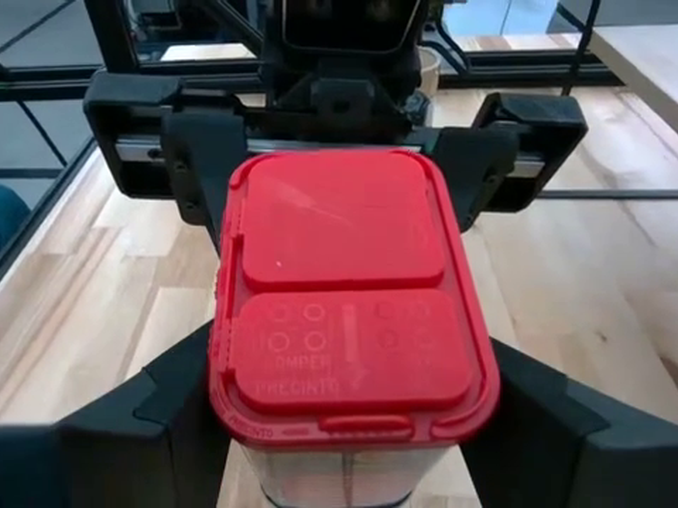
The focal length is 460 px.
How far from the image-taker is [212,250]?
0.39 meters

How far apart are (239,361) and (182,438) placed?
0.049 ft

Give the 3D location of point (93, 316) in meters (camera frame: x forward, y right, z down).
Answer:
(0.334, -0.188, 0.048)

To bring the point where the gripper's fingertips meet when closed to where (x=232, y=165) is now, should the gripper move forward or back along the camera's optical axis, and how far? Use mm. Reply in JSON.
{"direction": "forward", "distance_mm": 45}

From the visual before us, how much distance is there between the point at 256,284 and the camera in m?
0.08

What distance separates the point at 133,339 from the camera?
32.1cm

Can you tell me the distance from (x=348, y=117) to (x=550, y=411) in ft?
0.42

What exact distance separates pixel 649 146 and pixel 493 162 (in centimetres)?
43.8

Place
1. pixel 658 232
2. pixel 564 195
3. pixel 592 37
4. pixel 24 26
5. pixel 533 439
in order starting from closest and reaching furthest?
1. pixel 533 439
2. pixel 592 37
3. pixel 658 232
4. pixel 564 195
5. pixel 24 26

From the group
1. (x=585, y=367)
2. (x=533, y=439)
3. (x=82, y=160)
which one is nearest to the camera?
(x=533, y=439)

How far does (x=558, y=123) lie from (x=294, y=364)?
142mm

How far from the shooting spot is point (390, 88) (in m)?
0.18

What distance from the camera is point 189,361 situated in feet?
0.25

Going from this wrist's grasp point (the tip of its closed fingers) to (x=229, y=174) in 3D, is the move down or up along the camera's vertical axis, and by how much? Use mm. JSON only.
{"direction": "up", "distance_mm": 46}

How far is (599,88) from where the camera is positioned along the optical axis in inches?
23.68

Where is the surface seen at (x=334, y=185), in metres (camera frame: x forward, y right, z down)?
(0.099, -0.001, -0.015)

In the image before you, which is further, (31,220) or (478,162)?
(31,220)

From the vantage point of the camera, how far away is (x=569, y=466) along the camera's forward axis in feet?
0.21

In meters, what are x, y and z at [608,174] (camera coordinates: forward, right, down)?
(0.466, 0.259, -0.077)

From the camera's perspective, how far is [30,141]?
191.0 centimetres

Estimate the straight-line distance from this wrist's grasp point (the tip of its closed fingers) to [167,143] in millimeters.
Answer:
94

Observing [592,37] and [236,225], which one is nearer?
[236,225]

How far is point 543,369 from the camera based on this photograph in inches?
3.21

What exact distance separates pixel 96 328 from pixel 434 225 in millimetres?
311

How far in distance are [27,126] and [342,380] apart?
8.192ft

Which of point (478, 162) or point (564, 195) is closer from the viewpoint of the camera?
point (478, 162)

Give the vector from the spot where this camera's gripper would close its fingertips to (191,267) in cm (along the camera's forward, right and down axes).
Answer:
(26.3, -12.4, -0.8)
